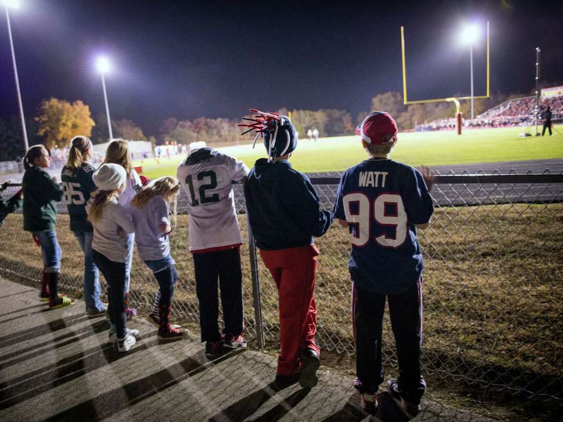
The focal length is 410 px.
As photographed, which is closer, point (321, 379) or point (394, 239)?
point (394, 239)

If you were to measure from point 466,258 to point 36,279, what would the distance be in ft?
21.5

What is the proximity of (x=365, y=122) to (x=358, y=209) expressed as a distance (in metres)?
0.56

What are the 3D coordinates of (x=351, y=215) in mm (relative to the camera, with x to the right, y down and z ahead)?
(450, 29, 2649)

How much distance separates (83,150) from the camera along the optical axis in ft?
14.5

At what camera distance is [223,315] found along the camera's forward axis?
370 centimetres

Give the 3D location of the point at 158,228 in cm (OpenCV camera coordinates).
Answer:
(-109, 15, 361)

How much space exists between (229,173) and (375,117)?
4.48 ft

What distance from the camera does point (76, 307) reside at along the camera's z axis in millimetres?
5079

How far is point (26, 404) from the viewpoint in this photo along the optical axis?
10.1 ft

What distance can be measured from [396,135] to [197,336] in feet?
9.06

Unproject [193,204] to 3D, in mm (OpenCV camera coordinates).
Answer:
(-755, -52, 3485)

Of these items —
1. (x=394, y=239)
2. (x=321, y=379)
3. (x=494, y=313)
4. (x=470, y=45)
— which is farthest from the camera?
(x=470, y=45)

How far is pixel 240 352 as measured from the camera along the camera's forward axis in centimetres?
367

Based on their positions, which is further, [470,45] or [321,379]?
[470,45]

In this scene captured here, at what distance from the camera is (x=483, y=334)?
148 inches

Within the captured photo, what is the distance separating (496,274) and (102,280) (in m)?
5.56

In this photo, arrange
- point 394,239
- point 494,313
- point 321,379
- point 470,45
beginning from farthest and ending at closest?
point 470,45
point 494,313
point 321,379
point 394,239

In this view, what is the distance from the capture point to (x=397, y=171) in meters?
2.49

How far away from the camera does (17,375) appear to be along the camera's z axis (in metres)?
3.51

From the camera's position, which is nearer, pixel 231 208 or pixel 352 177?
pixel 352 177

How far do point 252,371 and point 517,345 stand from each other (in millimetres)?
2242

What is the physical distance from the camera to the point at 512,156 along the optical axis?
19.5 meters
